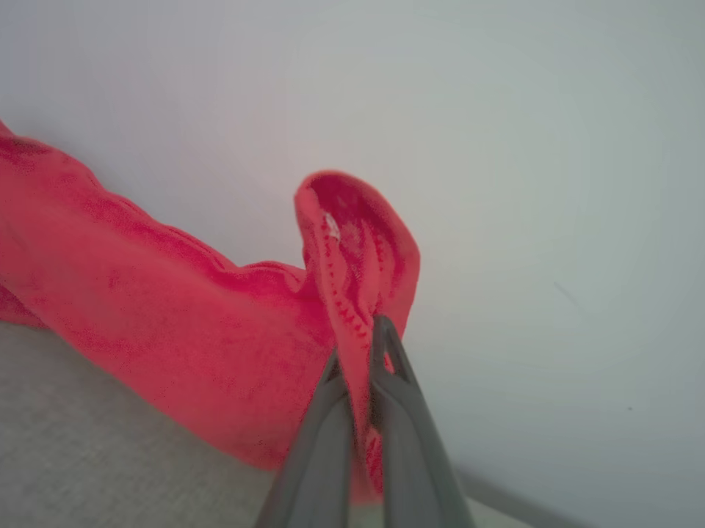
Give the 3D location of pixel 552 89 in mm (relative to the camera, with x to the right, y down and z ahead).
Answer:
(82, -72, 145)

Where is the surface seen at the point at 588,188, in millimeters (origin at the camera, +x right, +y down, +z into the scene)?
(108, -34, 161)

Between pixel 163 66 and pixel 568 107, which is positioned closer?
pixel 568 107

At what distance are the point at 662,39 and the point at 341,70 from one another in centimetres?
12.7

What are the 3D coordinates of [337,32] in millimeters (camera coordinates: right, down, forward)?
(-7, -100, 154)

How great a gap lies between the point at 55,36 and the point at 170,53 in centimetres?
6.9

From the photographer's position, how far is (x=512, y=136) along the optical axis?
6.22 inches

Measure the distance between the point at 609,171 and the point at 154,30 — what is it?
22.2 cm

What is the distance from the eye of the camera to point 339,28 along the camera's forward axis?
153mm

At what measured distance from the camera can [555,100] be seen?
0.146m

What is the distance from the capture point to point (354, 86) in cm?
16.4

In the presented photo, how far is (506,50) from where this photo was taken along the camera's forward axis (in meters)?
0.142

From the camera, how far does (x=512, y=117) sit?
6.06 inches

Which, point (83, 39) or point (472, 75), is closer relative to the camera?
point (472, 75)

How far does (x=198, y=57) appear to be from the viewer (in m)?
0.175

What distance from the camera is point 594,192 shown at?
0.161 m

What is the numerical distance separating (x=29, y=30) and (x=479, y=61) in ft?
0.765

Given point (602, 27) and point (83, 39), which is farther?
point (83, 39)

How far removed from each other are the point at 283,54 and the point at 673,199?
18.8cm

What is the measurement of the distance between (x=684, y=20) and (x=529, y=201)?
0.282 feet

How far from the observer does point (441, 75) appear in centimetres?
15.3
